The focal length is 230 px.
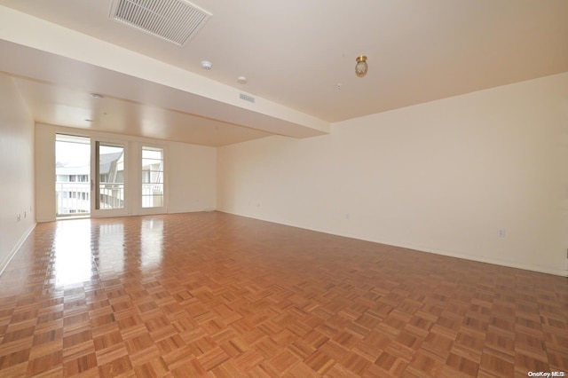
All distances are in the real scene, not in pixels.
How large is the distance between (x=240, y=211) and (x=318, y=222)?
3288 mm

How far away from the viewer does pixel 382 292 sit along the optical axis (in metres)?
2.36

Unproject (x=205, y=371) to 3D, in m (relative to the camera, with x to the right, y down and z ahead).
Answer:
(-0.45, 1.04, 1.31)

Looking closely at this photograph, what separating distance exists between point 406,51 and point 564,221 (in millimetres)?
2992

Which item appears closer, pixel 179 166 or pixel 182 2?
pixel 182 2

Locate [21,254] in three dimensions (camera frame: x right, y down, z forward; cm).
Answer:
(-373, 93, 328)

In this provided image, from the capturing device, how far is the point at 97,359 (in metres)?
1.38

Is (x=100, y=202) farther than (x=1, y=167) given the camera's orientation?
Yes

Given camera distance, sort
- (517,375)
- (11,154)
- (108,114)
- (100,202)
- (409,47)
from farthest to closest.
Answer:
(100,202)
(108,114)
(11,154)
(409,47)
(517,375)

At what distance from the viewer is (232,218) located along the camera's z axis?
23.0 feet

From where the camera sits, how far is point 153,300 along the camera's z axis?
2.08 meters

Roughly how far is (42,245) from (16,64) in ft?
9.59

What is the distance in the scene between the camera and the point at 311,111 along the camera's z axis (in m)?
4.36

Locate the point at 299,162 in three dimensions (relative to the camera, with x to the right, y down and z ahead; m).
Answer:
(0.40, -0.68, 5.94)

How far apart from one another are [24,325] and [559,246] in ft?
18.3

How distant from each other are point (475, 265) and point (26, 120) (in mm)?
8157

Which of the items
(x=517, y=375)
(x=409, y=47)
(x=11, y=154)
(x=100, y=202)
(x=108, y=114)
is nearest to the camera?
(x=517, y=375)

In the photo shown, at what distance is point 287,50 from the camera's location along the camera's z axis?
2406 mm

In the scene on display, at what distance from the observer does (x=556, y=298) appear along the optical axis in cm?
231

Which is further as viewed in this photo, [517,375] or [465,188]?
[465,188]

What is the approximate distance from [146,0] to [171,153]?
6.76 m

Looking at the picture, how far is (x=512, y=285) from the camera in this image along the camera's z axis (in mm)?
2621

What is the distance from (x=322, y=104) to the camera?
13.0ft
